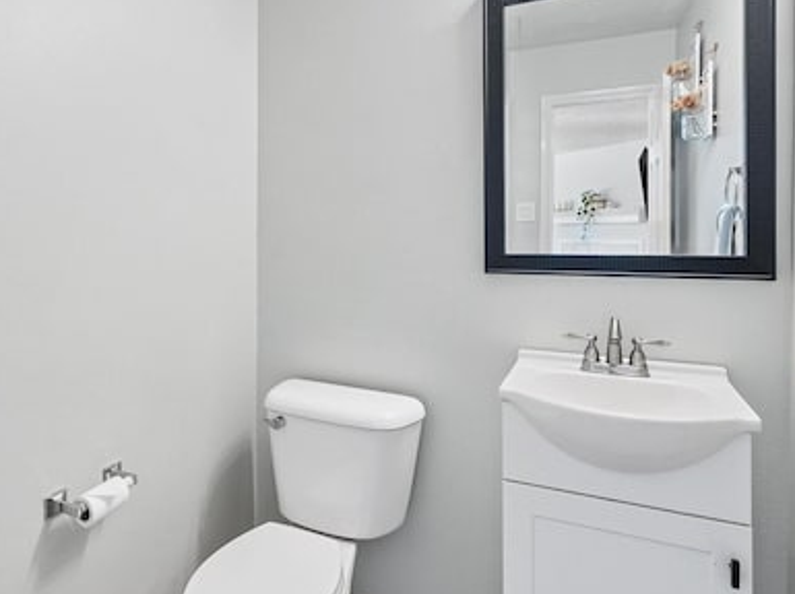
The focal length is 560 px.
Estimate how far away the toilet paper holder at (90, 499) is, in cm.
121.4
